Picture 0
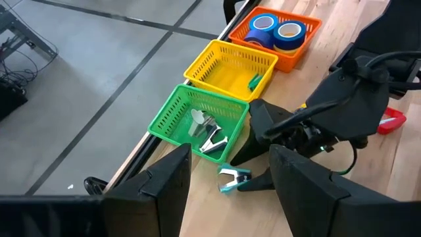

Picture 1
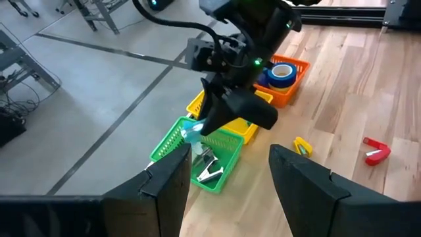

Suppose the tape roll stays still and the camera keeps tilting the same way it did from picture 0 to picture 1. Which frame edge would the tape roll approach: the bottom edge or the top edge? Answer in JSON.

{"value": "the bottom edge"}

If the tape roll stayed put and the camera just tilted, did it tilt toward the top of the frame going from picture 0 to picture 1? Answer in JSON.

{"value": "yes"}

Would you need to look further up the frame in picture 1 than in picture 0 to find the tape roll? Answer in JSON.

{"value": "no"}

